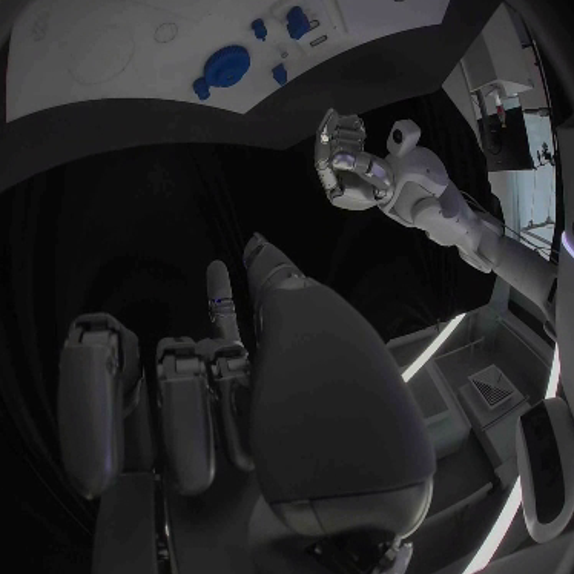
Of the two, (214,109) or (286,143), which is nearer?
(214,109)

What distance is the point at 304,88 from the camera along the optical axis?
36.7 cm

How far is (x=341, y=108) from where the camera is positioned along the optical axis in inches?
21.24

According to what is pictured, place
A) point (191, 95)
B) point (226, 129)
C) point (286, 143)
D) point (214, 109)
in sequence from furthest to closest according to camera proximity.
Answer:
point (286, 143) → point (226, 129) → point (214, 109) → point (191, 95)

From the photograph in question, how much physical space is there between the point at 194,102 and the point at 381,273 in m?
1.126

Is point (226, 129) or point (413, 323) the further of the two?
point (413, 323)

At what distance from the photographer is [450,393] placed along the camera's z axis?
2139 mm

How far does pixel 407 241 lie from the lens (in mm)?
1106

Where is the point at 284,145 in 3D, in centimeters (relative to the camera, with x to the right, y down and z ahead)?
(-0.2, -45.6, 76.4)

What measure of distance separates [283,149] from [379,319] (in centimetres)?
95.3

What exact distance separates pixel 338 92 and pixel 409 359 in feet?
8.192

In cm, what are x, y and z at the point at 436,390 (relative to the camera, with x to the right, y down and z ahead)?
(197.5, 100.6, 215.4)

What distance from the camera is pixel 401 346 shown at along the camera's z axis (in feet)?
7.747

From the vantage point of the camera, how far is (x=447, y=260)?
3.934ft

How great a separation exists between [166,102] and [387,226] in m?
1.103

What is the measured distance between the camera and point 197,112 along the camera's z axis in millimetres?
296

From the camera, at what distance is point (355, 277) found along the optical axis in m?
1.108

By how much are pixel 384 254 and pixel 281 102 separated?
3.005ft

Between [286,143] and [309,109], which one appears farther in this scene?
[286,143]

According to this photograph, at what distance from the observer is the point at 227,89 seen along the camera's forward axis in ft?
0.901

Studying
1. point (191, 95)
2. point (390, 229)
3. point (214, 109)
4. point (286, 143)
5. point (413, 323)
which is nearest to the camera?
point (191, 95)

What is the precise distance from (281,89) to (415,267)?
1175 millimetres

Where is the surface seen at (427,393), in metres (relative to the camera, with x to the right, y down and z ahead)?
(1.778, 1.002, 2.103)
